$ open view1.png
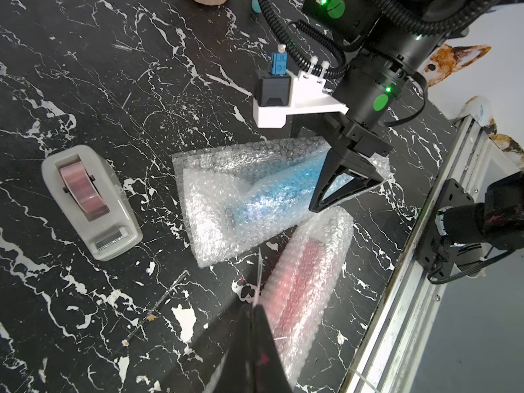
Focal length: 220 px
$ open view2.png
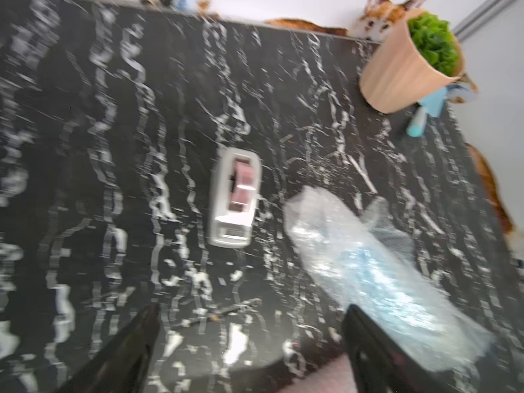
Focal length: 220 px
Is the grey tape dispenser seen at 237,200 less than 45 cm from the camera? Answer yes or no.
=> yes
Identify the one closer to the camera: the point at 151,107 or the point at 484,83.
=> the point at 151,107
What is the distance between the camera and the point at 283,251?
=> 33.1 cm
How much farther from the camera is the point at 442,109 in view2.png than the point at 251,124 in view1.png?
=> 21.8 cm
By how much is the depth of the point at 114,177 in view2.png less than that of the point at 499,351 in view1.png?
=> 14.7 cm
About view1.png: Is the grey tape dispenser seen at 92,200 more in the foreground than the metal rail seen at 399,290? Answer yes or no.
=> yes
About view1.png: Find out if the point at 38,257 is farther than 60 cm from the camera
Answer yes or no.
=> no
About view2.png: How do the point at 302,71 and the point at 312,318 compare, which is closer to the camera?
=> the point at 312,318
